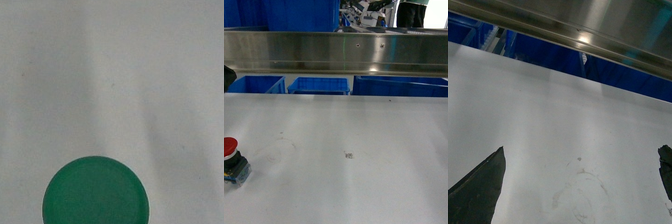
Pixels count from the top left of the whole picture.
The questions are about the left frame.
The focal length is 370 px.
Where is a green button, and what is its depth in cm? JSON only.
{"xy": [96, 213], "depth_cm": 12.8}
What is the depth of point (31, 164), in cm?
22.3
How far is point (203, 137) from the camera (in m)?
0.229
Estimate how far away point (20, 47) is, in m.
0.282
